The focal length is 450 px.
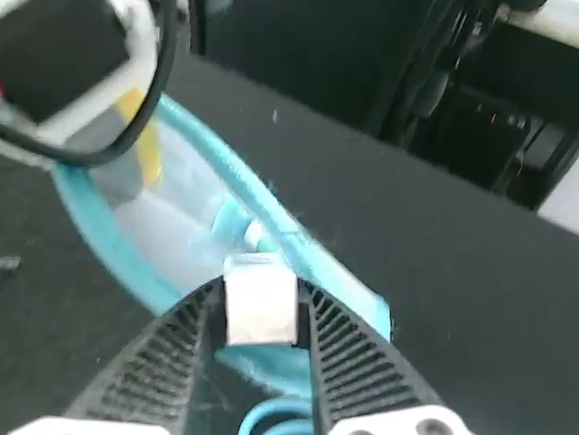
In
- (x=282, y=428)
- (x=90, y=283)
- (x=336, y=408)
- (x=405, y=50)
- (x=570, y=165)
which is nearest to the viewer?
(x=336, y=408)

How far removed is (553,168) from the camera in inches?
64.38

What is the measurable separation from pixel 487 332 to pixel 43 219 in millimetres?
312

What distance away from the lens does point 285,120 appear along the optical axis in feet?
1.529

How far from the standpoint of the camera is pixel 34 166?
1.138 feet

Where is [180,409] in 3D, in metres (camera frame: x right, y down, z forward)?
(-0.019, 0.034, 0.081)

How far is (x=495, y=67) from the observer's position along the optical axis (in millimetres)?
1521

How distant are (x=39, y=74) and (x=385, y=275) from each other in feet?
0.875

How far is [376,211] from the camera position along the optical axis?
38.6 centimetres

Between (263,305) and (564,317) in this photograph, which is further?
(564,317)

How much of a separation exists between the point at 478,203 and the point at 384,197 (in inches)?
3.59

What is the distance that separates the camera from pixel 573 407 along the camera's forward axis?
0.919 ft

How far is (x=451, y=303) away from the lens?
324mm

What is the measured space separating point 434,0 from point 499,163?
1179 millimetres

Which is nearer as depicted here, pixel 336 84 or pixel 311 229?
pixel 311 229

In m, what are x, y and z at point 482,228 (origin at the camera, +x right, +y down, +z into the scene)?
(0.167, 0.009, 0.396)

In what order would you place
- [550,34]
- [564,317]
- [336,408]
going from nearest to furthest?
[336,408], [564,317], [550,34]

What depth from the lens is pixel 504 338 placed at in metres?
0.310

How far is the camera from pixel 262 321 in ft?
0.393

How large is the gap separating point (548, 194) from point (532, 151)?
0.656 feet

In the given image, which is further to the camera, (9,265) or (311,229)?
(311,229)

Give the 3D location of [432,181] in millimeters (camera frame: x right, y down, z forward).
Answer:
(135, -34, 432)

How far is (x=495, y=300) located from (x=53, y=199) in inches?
12.91
